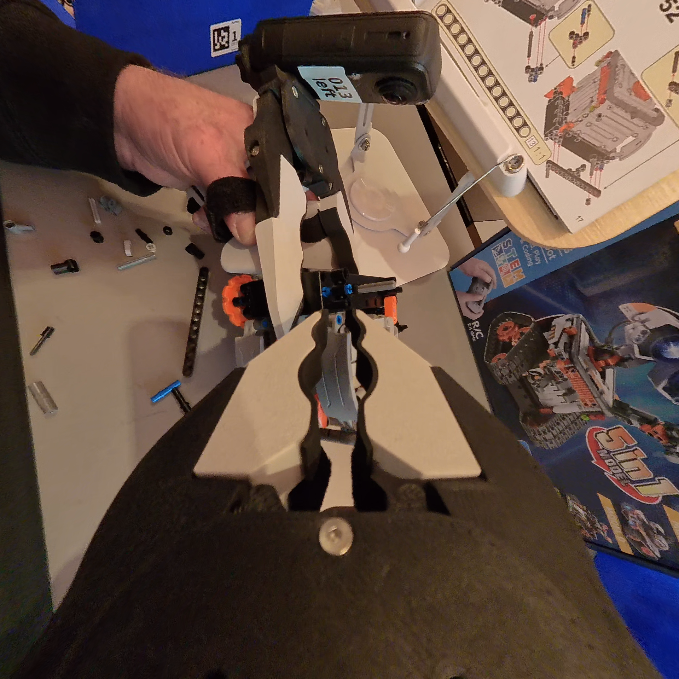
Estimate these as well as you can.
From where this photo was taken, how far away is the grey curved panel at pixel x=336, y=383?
The depth is 160 mm.
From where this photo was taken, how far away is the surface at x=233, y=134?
The depth is 175 mm.
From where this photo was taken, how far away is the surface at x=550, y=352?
The depth is 277 mm.
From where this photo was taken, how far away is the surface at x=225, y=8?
The depth is 291 mm.
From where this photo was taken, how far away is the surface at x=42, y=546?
The depth is 188 mm.
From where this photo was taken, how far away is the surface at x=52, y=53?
The depth is 163 mm.
